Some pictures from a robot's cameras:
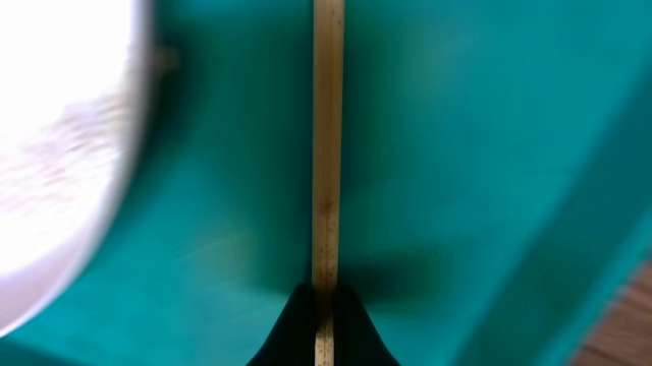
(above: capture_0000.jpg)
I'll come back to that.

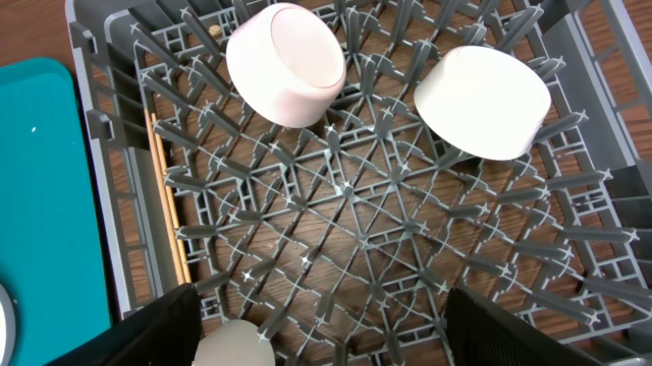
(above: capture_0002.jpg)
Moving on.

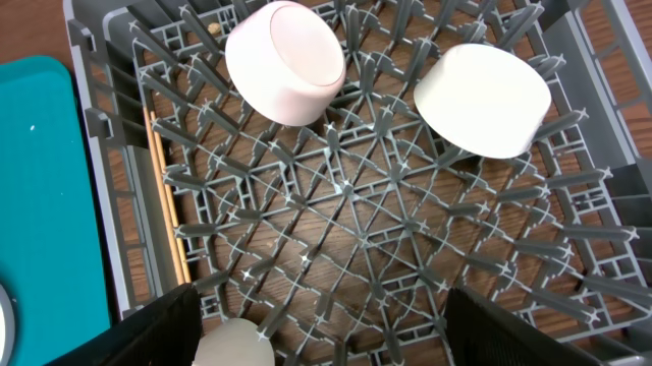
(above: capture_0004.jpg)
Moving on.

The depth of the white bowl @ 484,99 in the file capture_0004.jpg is 0.269 m.
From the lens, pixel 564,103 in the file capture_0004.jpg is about 0.354 m away.
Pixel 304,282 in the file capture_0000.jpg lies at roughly 0.096 m from the camera.
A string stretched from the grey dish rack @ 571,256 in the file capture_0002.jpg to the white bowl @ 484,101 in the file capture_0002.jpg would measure 0.143 m.
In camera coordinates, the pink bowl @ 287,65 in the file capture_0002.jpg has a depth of 0.279 m.
